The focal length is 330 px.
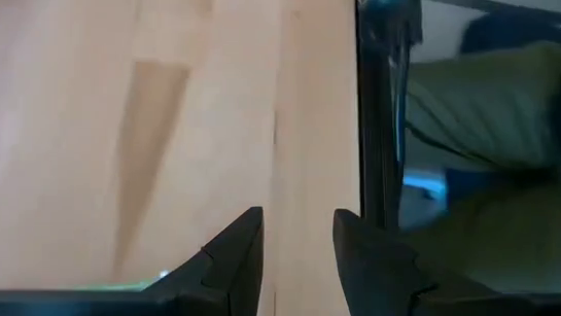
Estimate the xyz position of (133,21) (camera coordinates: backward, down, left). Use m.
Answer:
(-0.194, -0.080, 0.086)

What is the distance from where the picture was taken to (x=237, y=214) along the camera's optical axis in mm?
174

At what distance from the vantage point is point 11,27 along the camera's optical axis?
17.9 cm

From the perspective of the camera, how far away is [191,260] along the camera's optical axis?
6.7 cm

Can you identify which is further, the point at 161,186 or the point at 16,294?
the point at 161,186

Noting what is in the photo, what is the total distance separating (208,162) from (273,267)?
0.065 metres

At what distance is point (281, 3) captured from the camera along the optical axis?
8.64 inches

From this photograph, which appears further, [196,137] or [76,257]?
[196,137]

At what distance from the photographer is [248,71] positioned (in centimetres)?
20.0

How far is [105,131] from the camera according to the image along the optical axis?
0.173 metres

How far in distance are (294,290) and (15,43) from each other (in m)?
0.198

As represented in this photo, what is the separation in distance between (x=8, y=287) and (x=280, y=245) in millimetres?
126

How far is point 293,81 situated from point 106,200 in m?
0.123

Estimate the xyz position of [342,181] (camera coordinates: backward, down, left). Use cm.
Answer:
(-19.2, 1.4, -3.5)

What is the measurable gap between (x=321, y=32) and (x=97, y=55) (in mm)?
136

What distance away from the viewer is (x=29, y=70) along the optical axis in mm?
174

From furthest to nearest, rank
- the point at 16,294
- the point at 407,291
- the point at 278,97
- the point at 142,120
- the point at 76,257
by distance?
the point at 278,97 → the point at 142,120 → the point at 76,257 → the point at 407,291 → the point at 16,294

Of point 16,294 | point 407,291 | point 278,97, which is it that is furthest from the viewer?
point 278,97

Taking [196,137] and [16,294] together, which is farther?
[196,137]

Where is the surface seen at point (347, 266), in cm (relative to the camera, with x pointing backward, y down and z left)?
(-9.1, 3.0, -1.8)

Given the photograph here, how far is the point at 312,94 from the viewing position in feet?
0.672

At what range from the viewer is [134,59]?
18.8 cm
